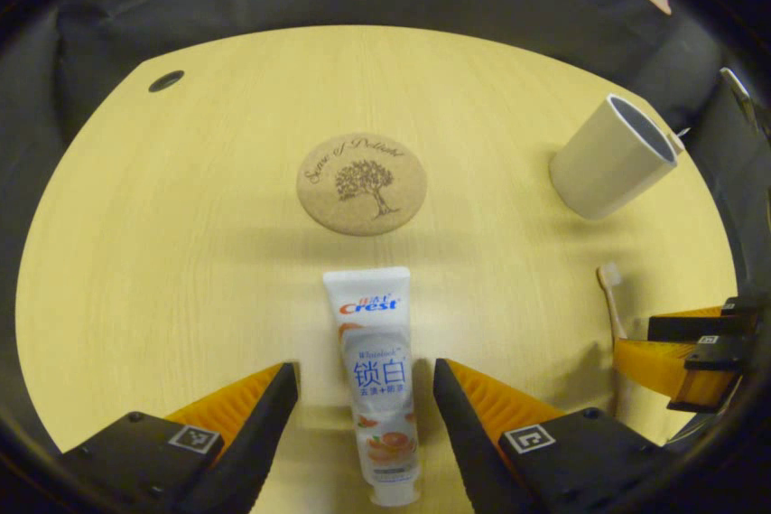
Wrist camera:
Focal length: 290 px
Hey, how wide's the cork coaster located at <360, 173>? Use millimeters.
I'd estimate 99 mm.
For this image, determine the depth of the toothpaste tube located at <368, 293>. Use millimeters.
The camera is 165 mm from the toothpaste tube located at <368, 293>.
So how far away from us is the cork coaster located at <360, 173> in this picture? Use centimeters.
Close to 21.2 cm.
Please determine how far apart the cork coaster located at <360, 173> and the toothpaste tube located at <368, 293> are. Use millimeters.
Best guess: 103 mm.
